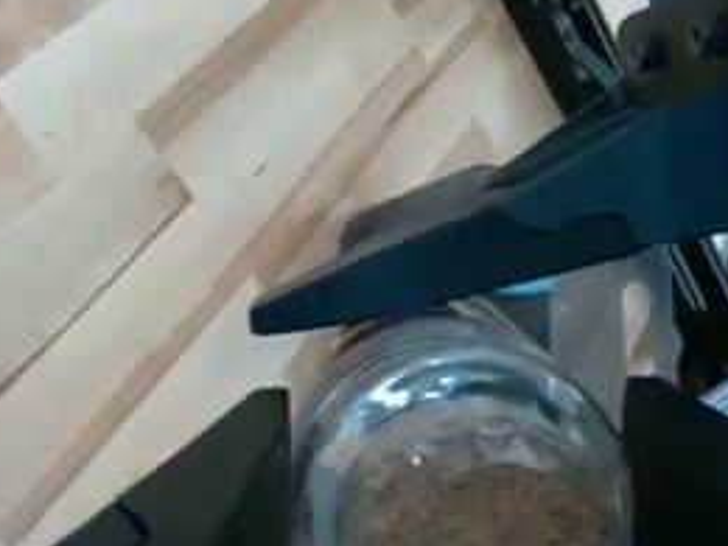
What is the depth value of the spot at (415,43)? Tell me briefly. Looks like 51.7 centimetres.
Estimate the real-world distance between the spot at (149,365) and the spot at (415,43). Tell me briefly. About 25.1 centimetres apart.
how far away is the spot at (494,359) from the spot at (312,466)
Tell me briefly. Best guess: 2.0 centimetres.
Which is farther out, the spot at (261,63) or the spot at (149,365)? Answer in a sentence. I'd go with the spot at (261,63).
Tell me the distance between the camera and the spot at (312,466). Answer in a sentence. The camera is 8.3 centimetres from the spot at (312,466).
